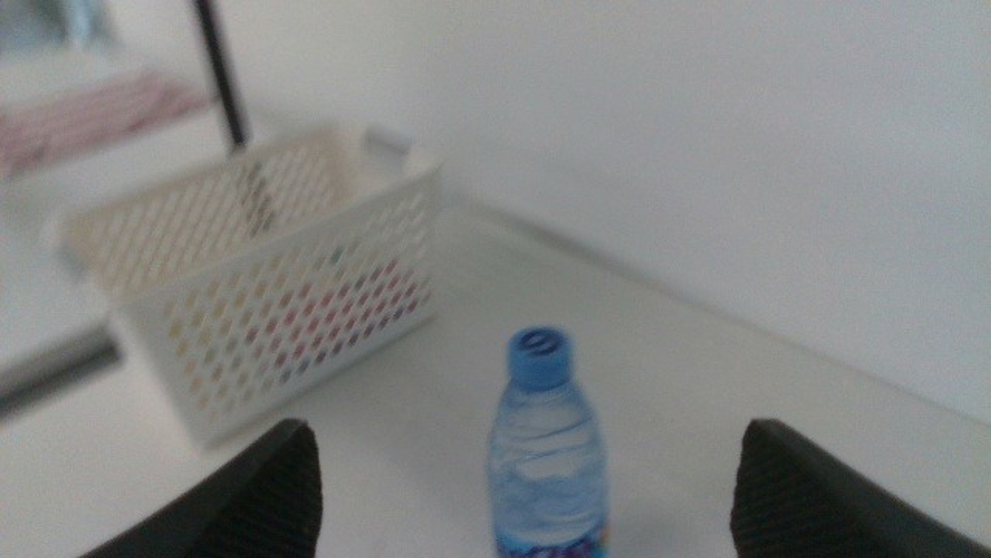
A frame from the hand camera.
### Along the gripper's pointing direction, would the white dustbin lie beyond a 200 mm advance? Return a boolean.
true

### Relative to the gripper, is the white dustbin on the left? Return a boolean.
true

